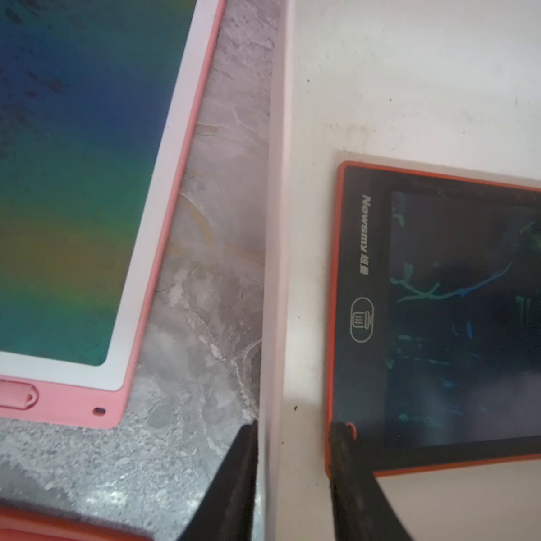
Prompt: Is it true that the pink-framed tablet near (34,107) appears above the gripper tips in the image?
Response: yes

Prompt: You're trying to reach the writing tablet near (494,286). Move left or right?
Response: right

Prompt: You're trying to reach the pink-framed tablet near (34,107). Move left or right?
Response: left

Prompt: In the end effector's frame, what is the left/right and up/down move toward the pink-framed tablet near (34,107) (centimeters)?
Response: left 10.7, up 8.6

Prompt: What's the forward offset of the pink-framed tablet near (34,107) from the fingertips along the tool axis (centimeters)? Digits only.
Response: 7.6

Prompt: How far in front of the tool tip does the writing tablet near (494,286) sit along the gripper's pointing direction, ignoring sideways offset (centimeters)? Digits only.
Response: 8.2

